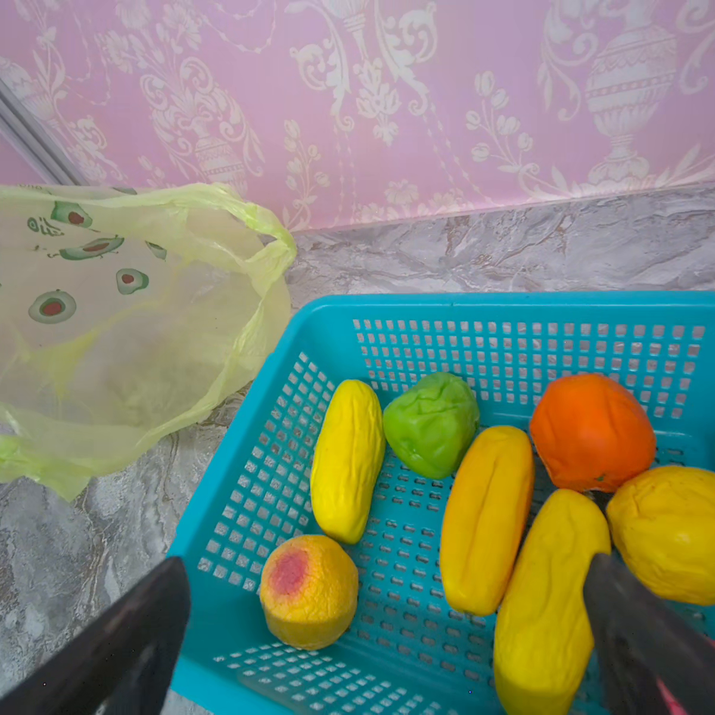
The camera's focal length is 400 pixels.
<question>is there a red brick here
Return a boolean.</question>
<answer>false</answer>
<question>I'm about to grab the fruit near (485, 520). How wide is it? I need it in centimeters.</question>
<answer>5 centimetres</answer>
